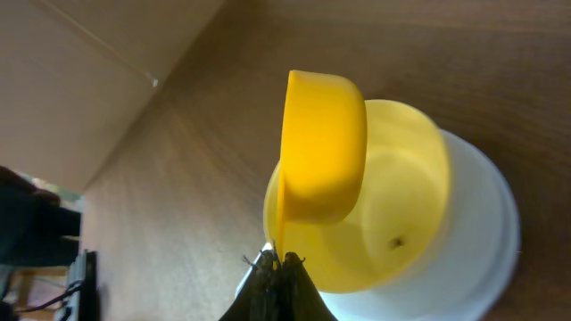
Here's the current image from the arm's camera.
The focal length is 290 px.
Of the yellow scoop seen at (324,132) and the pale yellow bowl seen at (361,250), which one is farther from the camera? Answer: the pale yellow bowl
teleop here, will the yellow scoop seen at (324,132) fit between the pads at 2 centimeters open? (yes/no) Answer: no
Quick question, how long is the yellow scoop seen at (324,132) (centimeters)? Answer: about 6.0 centimeters
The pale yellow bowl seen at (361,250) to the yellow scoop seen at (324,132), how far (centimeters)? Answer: about 11.3 centimeters
